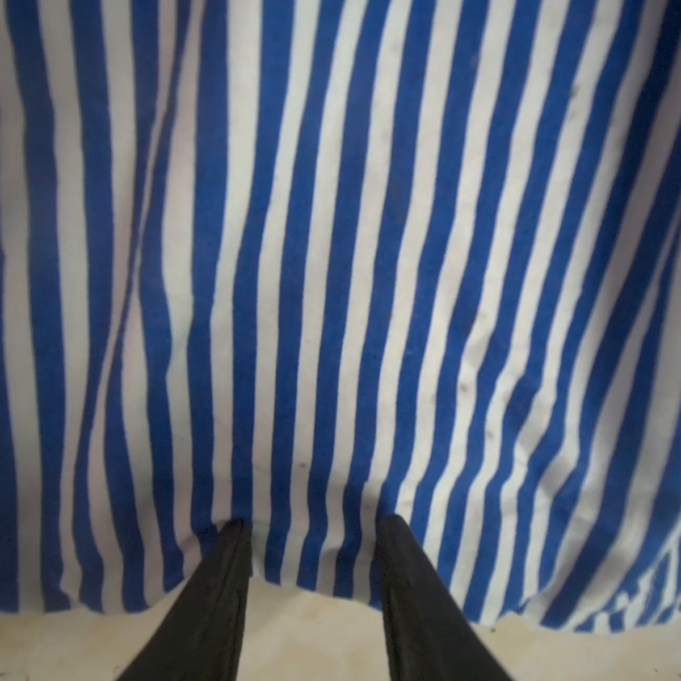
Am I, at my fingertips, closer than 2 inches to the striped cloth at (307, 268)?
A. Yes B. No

B.

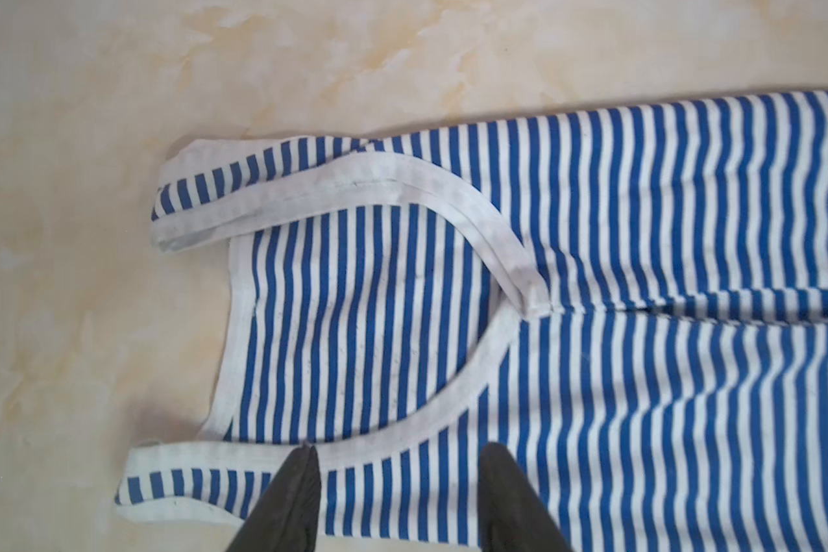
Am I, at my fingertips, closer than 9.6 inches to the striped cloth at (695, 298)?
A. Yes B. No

A.

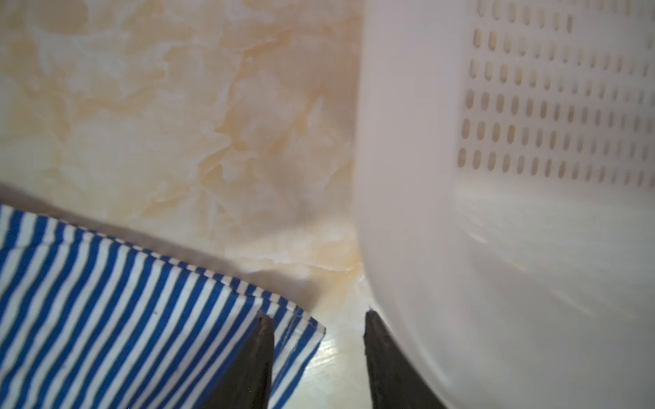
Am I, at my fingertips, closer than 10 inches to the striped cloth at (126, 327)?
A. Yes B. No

A.

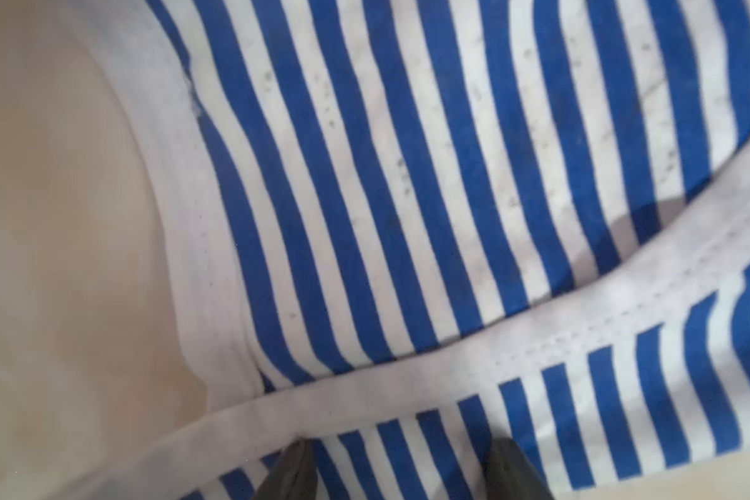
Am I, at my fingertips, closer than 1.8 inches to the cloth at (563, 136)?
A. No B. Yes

A.

